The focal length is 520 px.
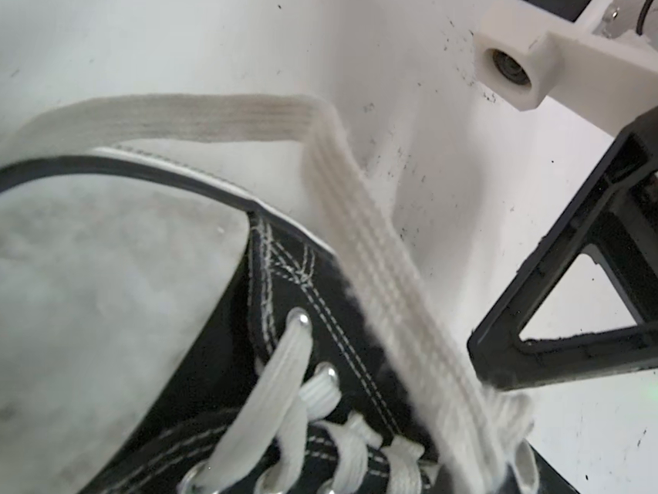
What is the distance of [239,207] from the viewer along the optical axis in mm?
143

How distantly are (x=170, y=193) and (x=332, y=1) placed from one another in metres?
0.125

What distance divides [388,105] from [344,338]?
0.354 feet

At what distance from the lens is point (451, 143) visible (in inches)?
9.53

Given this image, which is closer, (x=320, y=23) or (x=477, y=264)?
(x=320, y=23)

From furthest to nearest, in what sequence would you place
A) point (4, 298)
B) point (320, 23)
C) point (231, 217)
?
point (320, 23)
point (231, 217)
point (4, 298)

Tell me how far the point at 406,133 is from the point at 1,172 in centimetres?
14.6

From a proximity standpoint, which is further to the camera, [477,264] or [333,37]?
[477,264]

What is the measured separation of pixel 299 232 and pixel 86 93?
6.6 cm

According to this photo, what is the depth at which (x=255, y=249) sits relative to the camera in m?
0.140

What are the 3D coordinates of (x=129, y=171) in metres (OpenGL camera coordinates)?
(-0.041, 0.016, -0.130)

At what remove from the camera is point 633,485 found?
270 mm

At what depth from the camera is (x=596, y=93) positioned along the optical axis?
181 mm

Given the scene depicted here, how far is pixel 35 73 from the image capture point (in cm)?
15.6

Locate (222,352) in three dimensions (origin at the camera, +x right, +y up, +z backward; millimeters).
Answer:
(-21, -21, -128)

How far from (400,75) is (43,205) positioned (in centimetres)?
15.6

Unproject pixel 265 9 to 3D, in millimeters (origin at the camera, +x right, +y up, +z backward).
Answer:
(-22, 82, -199)

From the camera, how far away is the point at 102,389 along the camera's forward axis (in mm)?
115

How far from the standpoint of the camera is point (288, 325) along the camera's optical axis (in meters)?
0.139

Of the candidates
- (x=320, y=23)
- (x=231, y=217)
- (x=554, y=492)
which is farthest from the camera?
(x=320, y=23)

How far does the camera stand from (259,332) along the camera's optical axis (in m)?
0.134

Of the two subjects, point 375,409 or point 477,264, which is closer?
point 375,409
